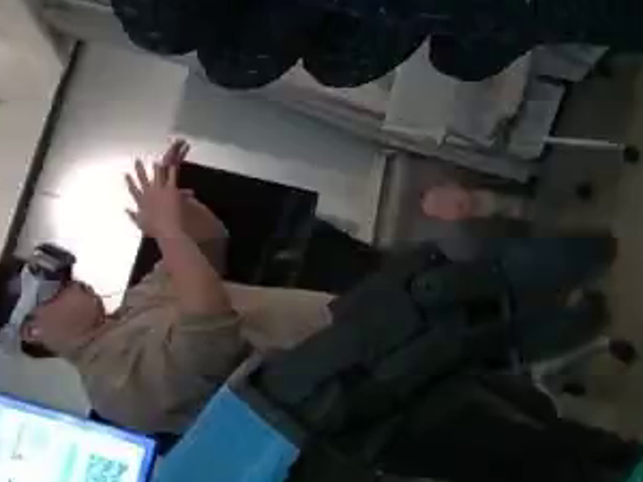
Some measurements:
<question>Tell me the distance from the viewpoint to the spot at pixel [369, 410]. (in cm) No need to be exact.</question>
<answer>25cm.</answer>
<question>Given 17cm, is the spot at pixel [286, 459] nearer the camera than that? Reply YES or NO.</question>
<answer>NO.</answer>
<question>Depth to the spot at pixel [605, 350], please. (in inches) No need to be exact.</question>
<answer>72in.</answer>
